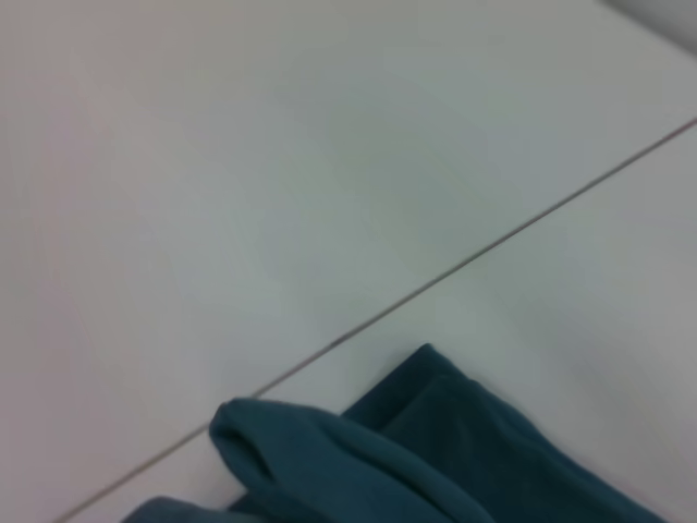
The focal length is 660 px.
**Between point <200, 402> and point <606, 243>, what's closest to the camera? Tell me briefly.**
Point <200, 402> sits closer.

**If I'm looking through this camera, how far away is point <285, 365>? (in mm) Roughly is fine. Tell me briefly.**
Roughly 413 millimeters from the viewpoint.

**Do you think point <63, 210> or point <386, 97> is closer to the camera? Tell me briefly.**
Going with point <63, 210>.

**Which of point <39, 69> or point <101, 186> is the shorter distance from the camera? Tell me briefly.**
point <101, 186>

**Compute the norm of the vector from point <39, 69> to point <200, 402>. (in mm) Roughly is fine. Tell me briefly.**
~361 millimeters

**Please estimate how far point <63, 210> lies from point <285, 365>. (in mm) Roughly is fine. Tell me briefly.**
Around 209 millimeters, point to point.

**How far from point <606, 243> is point <386, 97>? (in mm) Roughly is fine. Tell me briefly.**
~222 millimeters

